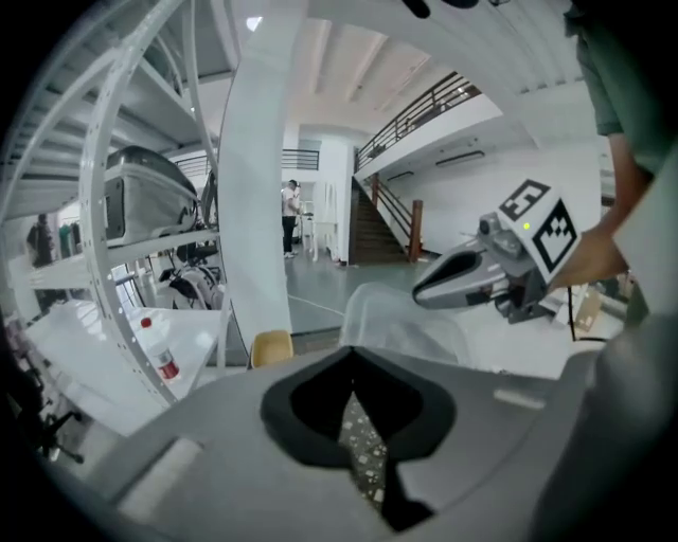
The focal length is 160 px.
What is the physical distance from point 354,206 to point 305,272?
1432 mm

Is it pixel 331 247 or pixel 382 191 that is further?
pixel 382 191

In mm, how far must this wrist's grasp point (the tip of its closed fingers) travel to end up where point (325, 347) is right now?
465

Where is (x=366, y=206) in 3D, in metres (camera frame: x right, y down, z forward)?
(0.589, -1.948, 4.649)

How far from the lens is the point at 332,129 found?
17.338 ft

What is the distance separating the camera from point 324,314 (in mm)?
1462

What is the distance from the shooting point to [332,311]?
1525mm

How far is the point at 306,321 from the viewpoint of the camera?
1.34m

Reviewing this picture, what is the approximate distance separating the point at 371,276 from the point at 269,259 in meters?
2.06

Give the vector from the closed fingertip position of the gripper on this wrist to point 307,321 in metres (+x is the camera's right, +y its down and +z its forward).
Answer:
(-0.350, 0.394, 1.236)

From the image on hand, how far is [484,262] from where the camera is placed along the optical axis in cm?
15.0

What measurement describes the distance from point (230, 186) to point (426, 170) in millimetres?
5217

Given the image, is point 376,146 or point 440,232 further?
point 376,146

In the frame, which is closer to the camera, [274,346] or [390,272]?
[274,346]

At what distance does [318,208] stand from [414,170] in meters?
3.26

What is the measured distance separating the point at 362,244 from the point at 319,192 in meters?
2.40

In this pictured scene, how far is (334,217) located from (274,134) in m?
2.79

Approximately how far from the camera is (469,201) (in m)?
2.97

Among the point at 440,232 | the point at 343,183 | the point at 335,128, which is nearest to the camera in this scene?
the point at 343,183

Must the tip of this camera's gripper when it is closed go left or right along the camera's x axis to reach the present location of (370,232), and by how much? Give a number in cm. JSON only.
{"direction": "right", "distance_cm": 56.6}

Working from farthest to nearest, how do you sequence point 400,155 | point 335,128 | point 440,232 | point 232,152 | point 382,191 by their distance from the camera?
point 335,128 > point 382,191 > point 440,232 > point 400,155 > point 232,152

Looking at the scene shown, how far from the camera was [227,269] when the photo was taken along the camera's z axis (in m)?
0.54

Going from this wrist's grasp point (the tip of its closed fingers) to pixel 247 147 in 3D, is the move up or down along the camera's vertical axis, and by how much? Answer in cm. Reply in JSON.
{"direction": "up", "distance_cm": 50.2}

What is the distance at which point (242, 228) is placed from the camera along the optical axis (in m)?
0.52

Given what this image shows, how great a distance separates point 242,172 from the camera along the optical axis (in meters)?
0.46

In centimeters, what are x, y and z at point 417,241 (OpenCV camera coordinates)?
(158.1, -64.1, 334.3)

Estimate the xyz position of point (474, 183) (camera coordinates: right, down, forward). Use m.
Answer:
(2.877, -1.973, 2.769)
